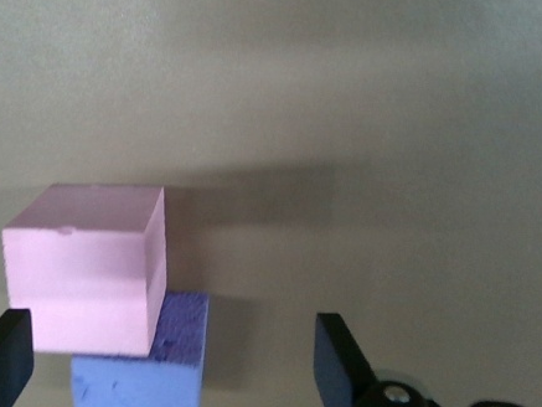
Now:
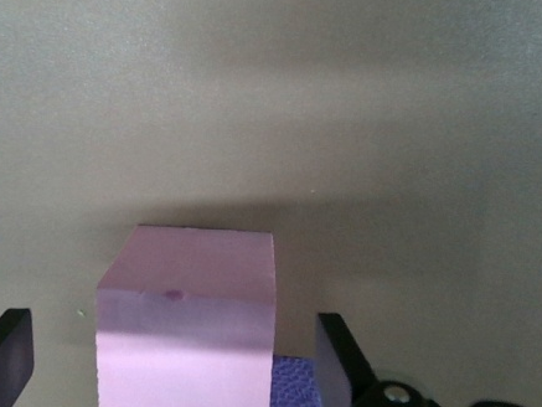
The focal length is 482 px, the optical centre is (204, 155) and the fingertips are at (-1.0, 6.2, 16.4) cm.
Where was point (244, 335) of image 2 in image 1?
[123, 262]
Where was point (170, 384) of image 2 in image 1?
[68, 305]
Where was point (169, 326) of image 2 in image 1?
[63, 257]
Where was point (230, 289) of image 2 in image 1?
[111, 226]
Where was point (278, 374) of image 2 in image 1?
[173, 304]
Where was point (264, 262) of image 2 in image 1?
[148, 206]
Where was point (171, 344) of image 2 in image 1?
[66, 272]
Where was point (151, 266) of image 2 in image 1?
[53, 212]
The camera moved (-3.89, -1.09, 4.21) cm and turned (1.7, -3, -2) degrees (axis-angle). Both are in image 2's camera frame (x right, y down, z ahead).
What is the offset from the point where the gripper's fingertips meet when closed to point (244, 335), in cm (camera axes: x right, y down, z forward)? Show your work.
Same point in image 1: (123, 262)
Lens distortion: small
Without the rotation = (123, 262) rotated by (-1.7, 3, 2) degrees = (144, 274)
Disparity in x = 144 - 244 = -100 px
Pixels from centre = 144 - 204 = -60 px
Depth = (focal length * move right - pixels from centre * move ahead) / disparity = (482 * (-3.89) - (-60) * 4.21) / (-100) = (-1874.98 - (-252.6)) / (-100) = -1622.38 / (-100) = 16.2 cm
Right of the camera = (x - centre x) * depth / focal length = (244 - 204) * 16.2 / 482 = 1.3 cm
Down from the camera = (y - centre y) * depth / focal length = (335 - 155) * 16.2 / 482 = 6.0 cm
From the fingertips = (right, down, depth) - fingertips = (1.3, 6.0, 16.2) - (-1.0, 6.2, 16.4) = (2.3, -0.2, -0.2) cm
Between the fingers? maybe
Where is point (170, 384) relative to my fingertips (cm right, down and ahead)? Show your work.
Same point in image 1: (68, 305)
Lens distortion: small
Without the rotation = (68, 305) rotated by (-1.7, 3, 2) degrees = (88, 314)
Disparity in x = 88 - 170 = -82 px
Pixels from centre = 88 - 204 = -116 px
Depth = (focal length * move right - pixels from centre * move ahead) / disparity = (482 * (-3.89) - (-116) * 4.21) / (-82) = (-1874.98 - (-488.36)) / (-82) = -1386.62 / (-82) = 16.9 cm
Right of the camera = (x - centre x) * depth / focal length = (170 - 204) * 16.9 / 482 = -1.2 cm
Down from the camera = (y - centre y) * depth / focal length = (384 - 155) * 16.9 / 482 = 8.0 cm
From the fingertips = (right, down, depth) - fingertips = (-1.2, 8.0, 16.9) - (-1.0, 6.2, 16.4) = (-0.2, 1.8, 0.5) cm
Between the fingers? no
